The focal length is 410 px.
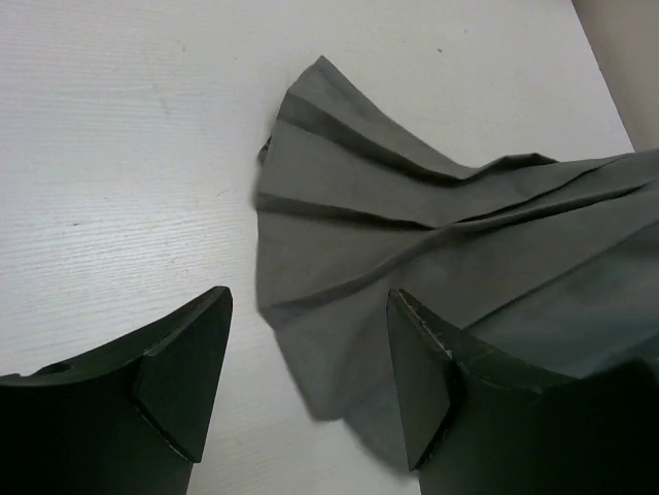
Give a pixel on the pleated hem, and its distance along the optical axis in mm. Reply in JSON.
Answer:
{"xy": [350, 259], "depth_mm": 341}

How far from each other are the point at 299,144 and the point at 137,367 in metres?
0.298

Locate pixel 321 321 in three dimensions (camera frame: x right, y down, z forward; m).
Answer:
(0.000, 0.054, 0.316)

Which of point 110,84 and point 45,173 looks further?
point 110,84

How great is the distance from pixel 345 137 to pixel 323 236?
0.100 m

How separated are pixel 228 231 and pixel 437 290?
19.1 cm

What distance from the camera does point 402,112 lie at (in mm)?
426

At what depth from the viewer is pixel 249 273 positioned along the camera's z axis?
0.992 feet

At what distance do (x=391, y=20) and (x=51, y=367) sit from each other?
1.631 ft

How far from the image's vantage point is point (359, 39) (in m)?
0.427

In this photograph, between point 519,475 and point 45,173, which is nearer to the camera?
point 519,475

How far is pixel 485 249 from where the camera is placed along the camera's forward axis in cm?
38.0

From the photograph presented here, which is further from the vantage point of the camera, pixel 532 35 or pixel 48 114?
pixel 532 35

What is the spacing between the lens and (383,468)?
1.008 ft

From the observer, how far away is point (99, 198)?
0.269 metres

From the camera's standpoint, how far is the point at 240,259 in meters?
0.302

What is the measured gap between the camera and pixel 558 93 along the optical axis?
1.940ft

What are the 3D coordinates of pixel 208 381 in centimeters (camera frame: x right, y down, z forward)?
(-3.5, 4.0, 12.3)
